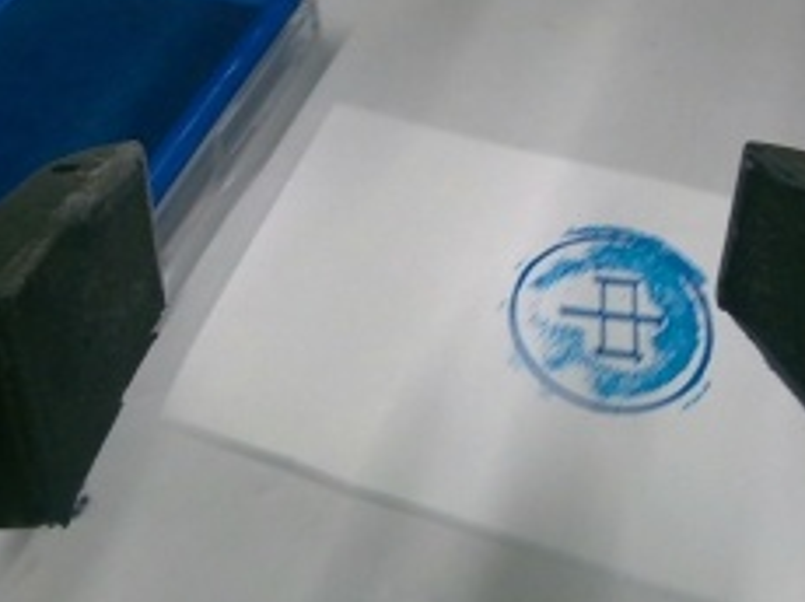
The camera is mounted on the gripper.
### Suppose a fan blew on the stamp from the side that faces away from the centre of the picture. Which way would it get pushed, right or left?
left

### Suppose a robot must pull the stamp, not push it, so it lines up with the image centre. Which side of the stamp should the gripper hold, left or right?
left

